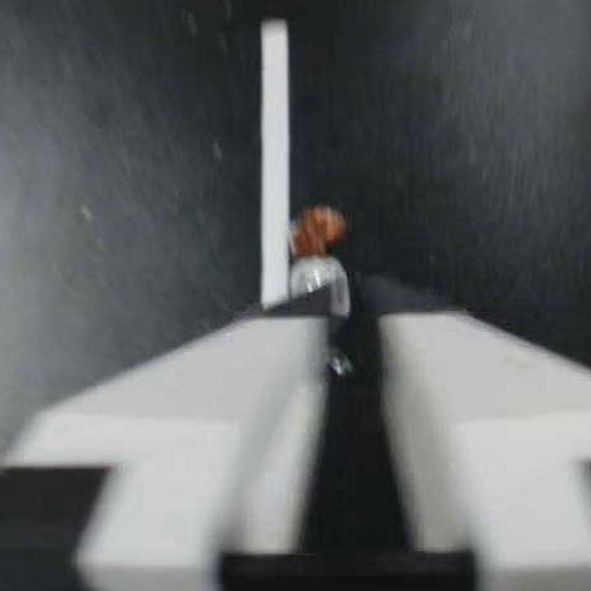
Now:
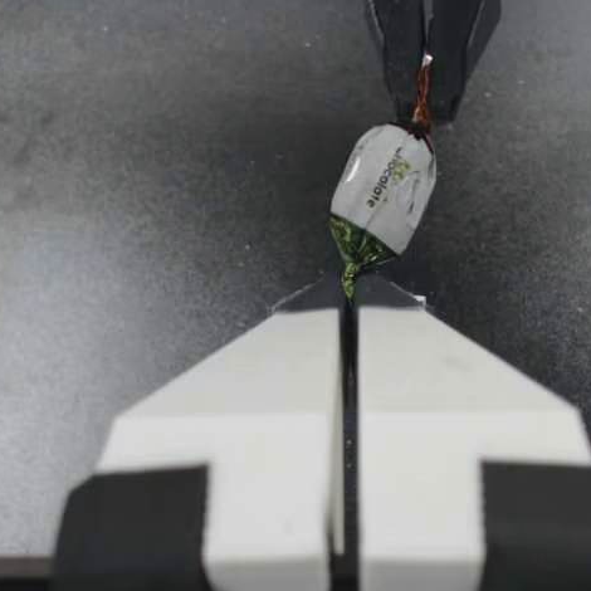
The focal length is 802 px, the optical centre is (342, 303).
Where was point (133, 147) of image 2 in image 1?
out of view
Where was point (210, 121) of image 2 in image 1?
out of view
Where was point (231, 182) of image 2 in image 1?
out of view
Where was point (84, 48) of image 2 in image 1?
out of view
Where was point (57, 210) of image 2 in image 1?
out of view
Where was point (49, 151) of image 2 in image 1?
out of view
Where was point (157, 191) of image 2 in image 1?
out of view
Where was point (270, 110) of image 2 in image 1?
out of view
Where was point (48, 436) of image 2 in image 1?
out of view
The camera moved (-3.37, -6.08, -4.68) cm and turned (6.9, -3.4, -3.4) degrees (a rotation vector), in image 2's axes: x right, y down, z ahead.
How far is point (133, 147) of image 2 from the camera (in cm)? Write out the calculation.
Same point in image 1: out of view, so can't triangulate
Estimated depth ≈ 38.2 cm
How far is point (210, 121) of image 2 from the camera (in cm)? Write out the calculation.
Same point in image 1: out of view, so can't triangulate
Estimated depth ≈ 38.6 cm
